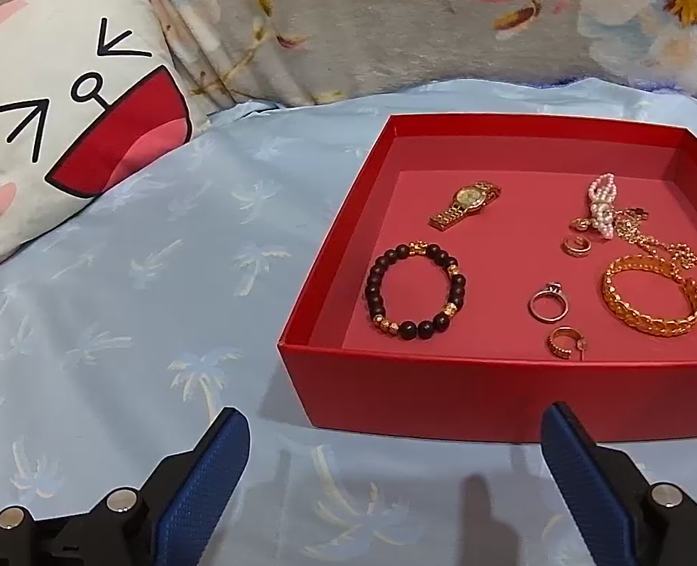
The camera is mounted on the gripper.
Depth estimate for the point at <629, 140>, please. (Unit: metres) Just the number.
0.27
Find the depth of the white pearl hair clip near <602, 197>. (Unit: metres) Just the number.
0.25
Tell me how far into the scene the pale blue palm-print bedsheet near <108, 339> sits, measured from the camera. (Unit: metres) Just the number.
0.23
Okay, how far behind the point at <312, 476> does the point at <479, 261> sit, in metres? Just the number.
0.08
how much deeper in the frame is the point at <177, 421> than the point at <664, 394>
(Unit: metres) Just the number.
0.07
farther from camera: the gold link wristwatch near <465, 202> or the point at <561, 456>?
gold link wristwatch near <465, 202>
What's the distance to the point at <480, 10> from the camera position, in metres? Just the number.
0.38
need distance the gold link wristwatch near <465, 202> to the point at <664, 394>
(Unit: metres) Just the number.
0.19
